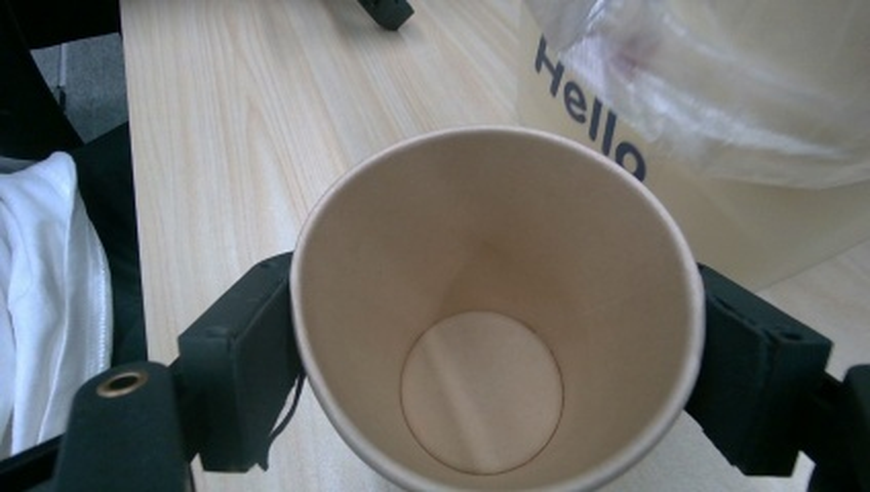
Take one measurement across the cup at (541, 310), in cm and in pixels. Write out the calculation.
Physical size ~ 6.6 cm
Opposite edges: (294, 310), (702, 310)
Size in the image = 702 - 294 = 408 px
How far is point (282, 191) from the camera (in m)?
0.216
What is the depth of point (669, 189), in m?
0.137
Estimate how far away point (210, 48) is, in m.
0.279
